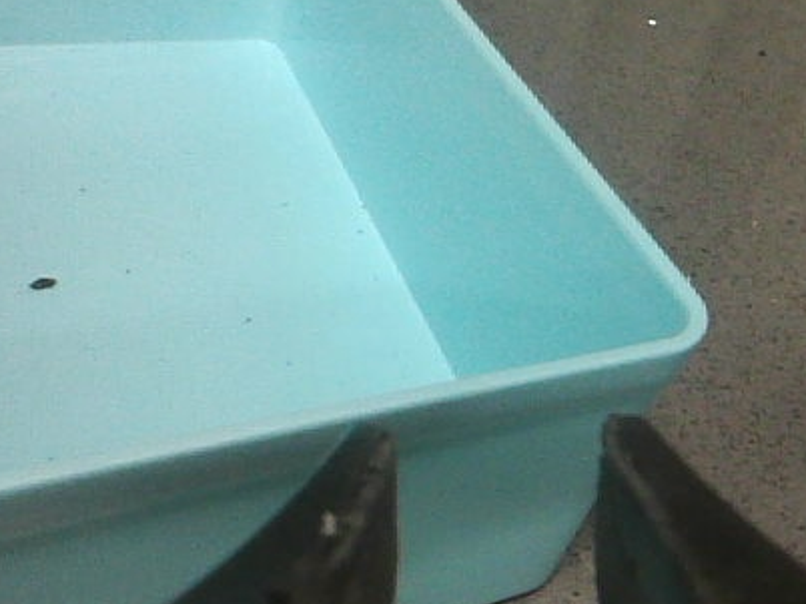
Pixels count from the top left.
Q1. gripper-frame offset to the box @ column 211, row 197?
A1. 0.101 m left, then 0.035 m down, then 0.252 m forward

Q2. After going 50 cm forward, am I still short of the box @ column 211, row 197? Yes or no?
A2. No

